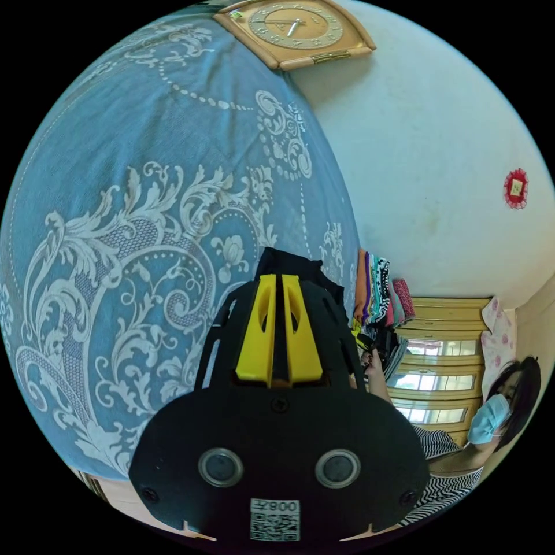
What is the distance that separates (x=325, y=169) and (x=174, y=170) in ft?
2.282

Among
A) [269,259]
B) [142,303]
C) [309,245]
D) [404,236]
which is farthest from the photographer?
[404,236]

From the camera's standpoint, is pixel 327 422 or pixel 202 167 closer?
pixel 327 422

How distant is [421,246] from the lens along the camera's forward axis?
1185 mm

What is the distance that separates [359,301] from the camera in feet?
3.949

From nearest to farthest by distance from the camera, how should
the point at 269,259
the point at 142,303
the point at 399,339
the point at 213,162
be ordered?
the point at 142,303 → the point at 213,162 → the point at 269,259 → the point at 399,339

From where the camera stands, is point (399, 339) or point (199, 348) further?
point (399, 339)

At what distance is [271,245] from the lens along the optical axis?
0.357 meters

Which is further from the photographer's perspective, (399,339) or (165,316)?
(399,339)

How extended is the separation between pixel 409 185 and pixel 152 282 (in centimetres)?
133.3

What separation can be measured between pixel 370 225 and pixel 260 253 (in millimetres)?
1281

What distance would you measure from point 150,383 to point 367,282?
1.406 metres

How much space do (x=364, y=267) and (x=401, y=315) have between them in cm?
85.7

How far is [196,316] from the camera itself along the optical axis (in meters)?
0.216

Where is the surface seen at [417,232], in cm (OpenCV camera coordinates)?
(119.5, -43.7, 106.3)

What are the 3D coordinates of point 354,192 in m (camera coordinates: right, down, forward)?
(0.530, -0.632, 0.974)

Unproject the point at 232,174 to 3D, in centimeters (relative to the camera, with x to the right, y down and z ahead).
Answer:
(-8.4, -19.7, 25.2)

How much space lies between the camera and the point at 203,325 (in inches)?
8.84

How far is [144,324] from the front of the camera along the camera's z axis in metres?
0.153

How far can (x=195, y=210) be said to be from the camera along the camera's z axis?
205mm

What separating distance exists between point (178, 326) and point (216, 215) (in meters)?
0.177

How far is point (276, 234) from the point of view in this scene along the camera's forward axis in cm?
37.0

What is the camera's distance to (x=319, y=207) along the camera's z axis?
0.576 m
